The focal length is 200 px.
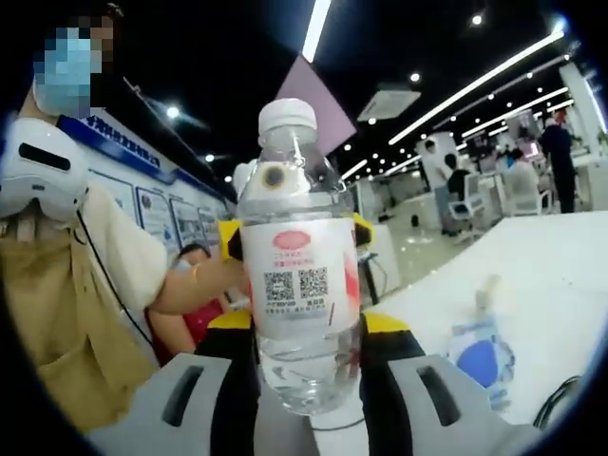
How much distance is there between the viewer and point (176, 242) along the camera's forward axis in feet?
7.421

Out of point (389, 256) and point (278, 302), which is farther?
point (389, 256)

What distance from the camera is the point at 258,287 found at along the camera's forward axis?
82 millimetres

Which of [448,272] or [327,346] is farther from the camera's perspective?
[448,272]

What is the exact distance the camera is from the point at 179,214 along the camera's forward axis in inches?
100.20

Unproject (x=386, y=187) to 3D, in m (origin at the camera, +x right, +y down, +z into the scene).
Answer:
(2.141, -0.994, 5.250)

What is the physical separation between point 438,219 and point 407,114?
7.972 feet

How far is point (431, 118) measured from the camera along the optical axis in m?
3.935

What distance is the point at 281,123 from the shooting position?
9.6cm

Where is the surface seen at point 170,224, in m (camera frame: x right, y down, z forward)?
(-1.863, 0.017, 2.260)

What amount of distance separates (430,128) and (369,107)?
3.000 meters

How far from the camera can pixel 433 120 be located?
4.020 meters

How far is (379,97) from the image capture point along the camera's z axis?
2479mm

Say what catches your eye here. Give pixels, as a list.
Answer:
- flat pouch (480,356)
- clear plastic bottle (302,275)

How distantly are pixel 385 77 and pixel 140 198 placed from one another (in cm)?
381.9

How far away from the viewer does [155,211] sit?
199.2cm

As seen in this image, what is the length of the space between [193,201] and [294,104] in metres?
3.636

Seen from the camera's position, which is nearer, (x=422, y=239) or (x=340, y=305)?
(x=340, y=305)
